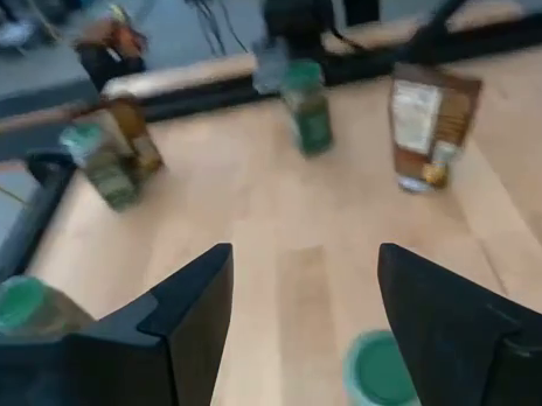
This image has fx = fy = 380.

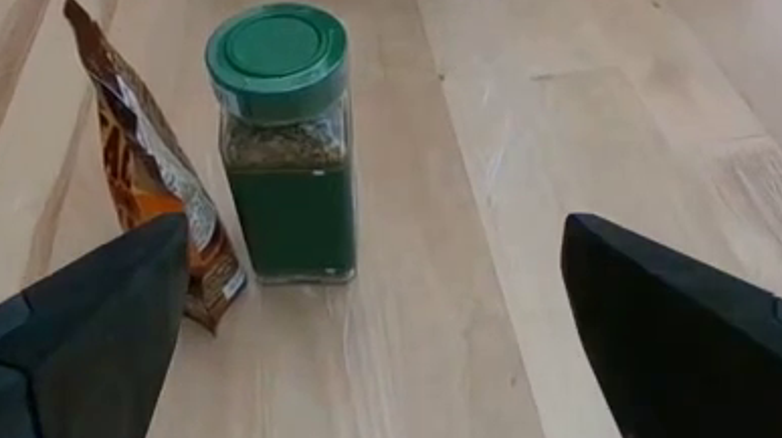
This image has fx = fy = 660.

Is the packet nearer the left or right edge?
Left.

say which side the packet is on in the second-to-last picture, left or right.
Right.

